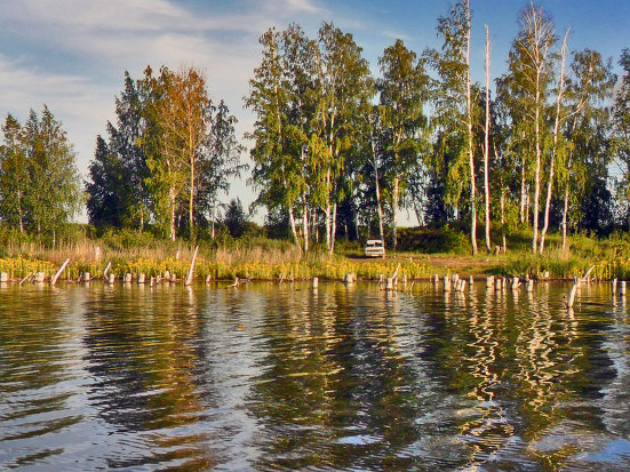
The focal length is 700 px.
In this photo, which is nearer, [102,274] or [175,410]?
[175,410]

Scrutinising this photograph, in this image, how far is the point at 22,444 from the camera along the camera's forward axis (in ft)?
25.8

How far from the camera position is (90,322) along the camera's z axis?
20284mm

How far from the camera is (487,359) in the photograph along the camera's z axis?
45.0 feet

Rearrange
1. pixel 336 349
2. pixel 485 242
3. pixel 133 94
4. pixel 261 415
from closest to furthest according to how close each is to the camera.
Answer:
pixel 261 415 < pixel 336 349 < pixel 485 242 < pixel 133 94

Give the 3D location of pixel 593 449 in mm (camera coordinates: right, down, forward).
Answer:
(2976, 2270, 7444)

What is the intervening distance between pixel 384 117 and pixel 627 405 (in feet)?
154

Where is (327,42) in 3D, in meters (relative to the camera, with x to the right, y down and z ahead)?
(1.03, -15.13, 54.52)

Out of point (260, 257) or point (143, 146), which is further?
point (143, 146)

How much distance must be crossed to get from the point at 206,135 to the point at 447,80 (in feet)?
65.6

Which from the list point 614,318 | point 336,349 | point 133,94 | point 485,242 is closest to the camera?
point 336,349

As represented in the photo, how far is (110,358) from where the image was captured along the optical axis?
1398 cm

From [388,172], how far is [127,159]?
25169 millimetres

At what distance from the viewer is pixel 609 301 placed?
27992 millimetres

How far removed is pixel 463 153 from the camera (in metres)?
50.0

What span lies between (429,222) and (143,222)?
2595 cm

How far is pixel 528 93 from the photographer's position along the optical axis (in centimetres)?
5161

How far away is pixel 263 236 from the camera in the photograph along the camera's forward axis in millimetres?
57965

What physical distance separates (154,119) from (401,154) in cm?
1990

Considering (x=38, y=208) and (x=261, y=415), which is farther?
(x=38, y=208)

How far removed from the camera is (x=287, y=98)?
53541 millimetres

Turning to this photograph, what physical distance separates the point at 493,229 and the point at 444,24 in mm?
16163

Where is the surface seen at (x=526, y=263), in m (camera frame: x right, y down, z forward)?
(12.85, 1.64, 42.18)
